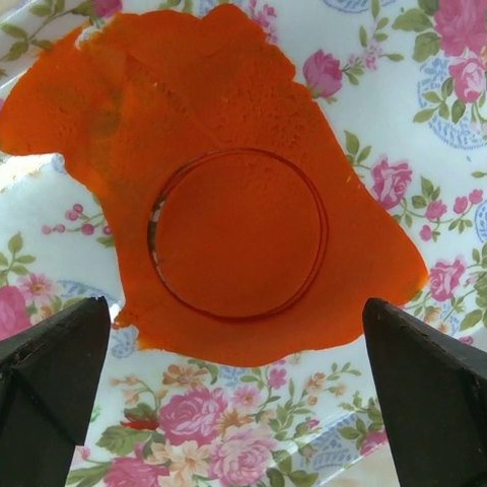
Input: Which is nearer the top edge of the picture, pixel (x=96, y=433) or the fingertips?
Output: The fingertips
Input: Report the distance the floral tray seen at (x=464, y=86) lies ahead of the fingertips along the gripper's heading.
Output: 7.7 cm
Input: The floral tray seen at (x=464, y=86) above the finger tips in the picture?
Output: Yes
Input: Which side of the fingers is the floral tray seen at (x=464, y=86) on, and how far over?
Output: Right: 9.0 cm
